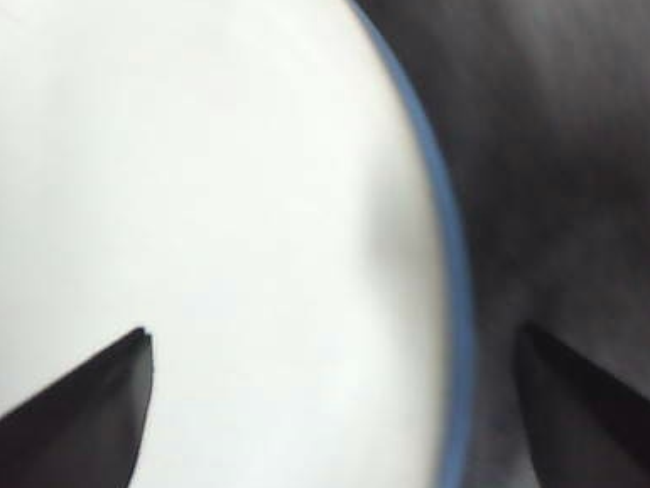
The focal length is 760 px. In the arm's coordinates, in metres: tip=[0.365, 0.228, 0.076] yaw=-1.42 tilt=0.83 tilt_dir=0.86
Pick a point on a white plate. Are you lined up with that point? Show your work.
White plate: pixel (117, 189)
Where the gripper would land, going straight down: (407, 351)
Offset right in the image ≈ -0.089 m
Offset up in the image ≈ 0.040 m
Image right, in the arm's axes = (cos(yaw), sin(yaw)) = (cos(-1.42), sin(-1.42)) = (0.150, -0.989)
Image up, in the arm's axes = (-sin(yaw), cos(yaw)) = (0.989, 0.150)
Move = offset right × image right + offset up × image up = -0.089 × (0.150, -0.989) + 0.040 × (0.989, 0.150) = (0.026, 0.094) m
New position = tip + move = (0.365, 0.228) + (0.026, 0.094) = (0.391, 0.322) m
Length of the move = √(0.026² + 0.094²) = 0.098 m
Lined up (within 0.02 m)? 0.098 ≥ 0.02, so no
